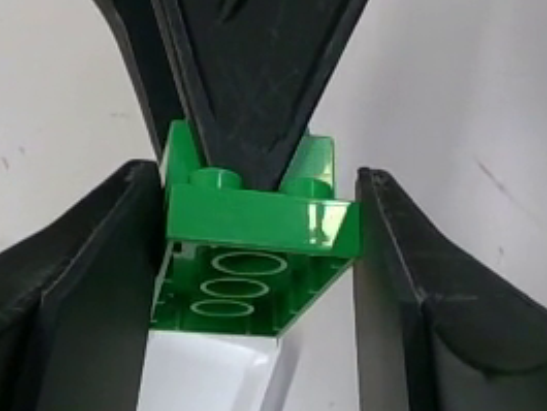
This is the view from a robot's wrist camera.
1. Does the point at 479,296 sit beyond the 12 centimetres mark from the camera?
no
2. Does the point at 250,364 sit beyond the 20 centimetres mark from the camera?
yes
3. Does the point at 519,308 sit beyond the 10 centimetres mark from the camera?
no
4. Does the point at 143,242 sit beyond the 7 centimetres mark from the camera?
yes
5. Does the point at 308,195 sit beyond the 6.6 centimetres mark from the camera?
yes
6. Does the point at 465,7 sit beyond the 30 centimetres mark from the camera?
yes
